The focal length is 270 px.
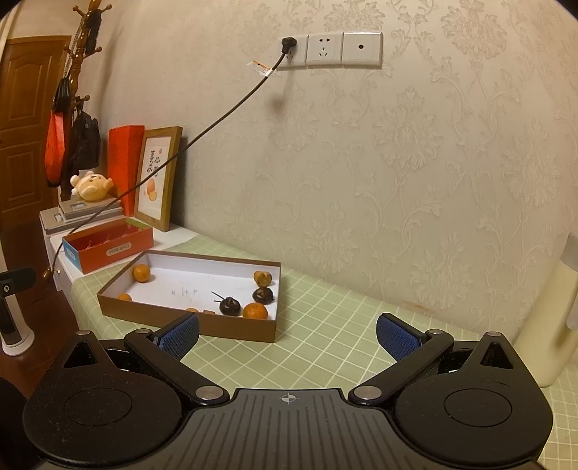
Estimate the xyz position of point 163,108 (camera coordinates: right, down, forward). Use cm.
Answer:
(-45.4, -52.5, 83.4)

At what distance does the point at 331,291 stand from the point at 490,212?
1.233 ft

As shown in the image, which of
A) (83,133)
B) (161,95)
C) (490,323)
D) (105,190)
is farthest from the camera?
(83,133)

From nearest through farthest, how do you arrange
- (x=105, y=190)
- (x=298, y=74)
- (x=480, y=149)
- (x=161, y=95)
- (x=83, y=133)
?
1. (x=480, y=149)
2. (x=298, y=74)
3. (x=161, y=95)
4. (x=105, y=190)
5. (x=83, y=133)

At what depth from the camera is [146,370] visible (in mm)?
70

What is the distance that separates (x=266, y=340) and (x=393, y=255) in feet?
1.04

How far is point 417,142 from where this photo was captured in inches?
17.84

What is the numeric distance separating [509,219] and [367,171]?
0.31 metres

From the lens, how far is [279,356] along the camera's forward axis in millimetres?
392

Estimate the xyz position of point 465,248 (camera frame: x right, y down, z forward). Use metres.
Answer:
(0.354, -0.003, 0.452)

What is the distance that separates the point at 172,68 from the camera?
0.76m

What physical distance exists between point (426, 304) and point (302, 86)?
0.56 meters

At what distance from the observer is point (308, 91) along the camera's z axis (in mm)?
544

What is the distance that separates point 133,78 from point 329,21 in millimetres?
969

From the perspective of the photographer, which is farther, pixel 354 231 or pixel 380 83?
pixel 354 231

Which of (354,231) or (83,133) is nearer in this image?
(354,231)

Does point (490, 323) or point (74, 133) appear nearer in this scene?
point (490, 323)

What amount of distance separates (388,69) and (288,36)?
27.4cm

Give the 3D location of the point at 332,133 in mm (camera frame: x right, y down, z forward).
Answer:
(100, -253, 545)

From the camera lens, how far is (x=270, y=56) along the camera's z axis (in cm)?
56.2

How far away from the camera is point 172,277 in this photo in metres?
0.57

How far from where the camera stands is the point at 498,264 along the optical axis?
416 mm

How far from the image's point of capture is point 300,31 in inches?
19.64
